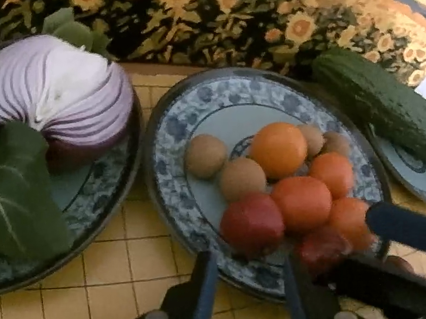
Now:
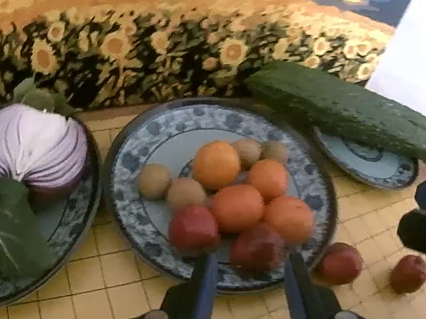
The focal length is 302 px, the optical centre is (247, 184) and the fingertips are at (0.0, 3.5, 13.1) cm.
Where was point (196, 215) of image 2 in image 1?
[263, 207]
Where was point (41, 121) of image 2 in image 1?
[76, 60]
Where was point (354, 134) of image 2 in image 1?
[409, 141]
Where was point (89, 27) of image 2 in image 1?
out of view
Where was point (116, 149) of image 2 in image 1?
[162, 110]
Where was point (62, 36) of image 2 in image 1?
out of view
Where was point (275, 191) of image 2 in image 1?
[341, 190]
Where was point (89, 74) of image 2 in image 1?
[137, 19]
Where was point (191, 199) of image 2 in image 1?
[250, 185]
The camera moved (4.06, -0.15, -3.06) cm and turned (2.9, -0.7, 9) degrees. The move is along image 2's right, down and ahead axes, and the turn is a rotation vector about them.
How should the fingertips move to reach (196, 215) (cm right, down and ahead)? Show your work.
Same point in image 1: (263, 207)
Lens distortion: small
With the camera's turn undone = (263, 207) rotated by (-2.9, 0.7, -9) degrees = (271, 219)
Disparity in x = 271 − 196 = 75 px
Pixels from centre = 271 − 247 = 24 px
Depth = (focal length × move right − pixels from centre × move ahead) / disparity = (302 × 4.06 − 24 × (-3.06)) / 75 = (1226.12 − (-73.44)) / 75 = 1299.56 / 75 = 17.3 cm
Right of the camera = (x − centre x) × depth / focal length = (196 − 247) × 17.3 / 302 = -2.9 cm
Down from the camera = (y − centre y) × depth / focal length = (215 − 184) × 17.3 / 302 = 1.8 cm
Offset = (right, down, depth) − fingertips = (-2.9, 1.8, 17.3) − (0.0, 3.5, 13.1) = (-2.9, -1.7, 4.2) cm
Between the fingers? no
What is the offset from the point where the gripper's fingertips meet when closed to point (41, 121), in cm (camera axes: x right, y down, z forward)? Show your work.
Same point in image 1: (76, 60)
Lens distortion: too large to triangulate
Depth by eye ≈ 15.8 cm
Right of the camera ≈ -13.3 cm
Down from the camera ≈ -4.0 cm
Offset = (right, down, depth) − fingertips = (-13.3, -4.0, 15.8) − (0.0, 3.5, 13.1) = (-13.3, -7.5, 2.7) cm
Between the fingers? no
